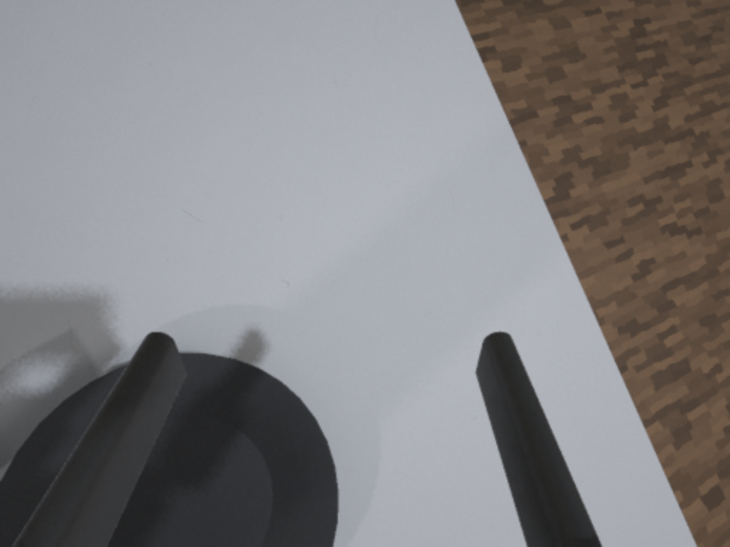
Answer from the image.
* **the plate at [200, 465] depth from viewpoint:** 0.267m.
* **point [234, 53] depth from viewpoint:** 0.325m.
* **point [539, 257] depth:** 0.362m.
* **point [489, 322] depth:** 0.339m.
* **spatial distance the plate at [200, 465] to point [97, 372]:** 0.092m.
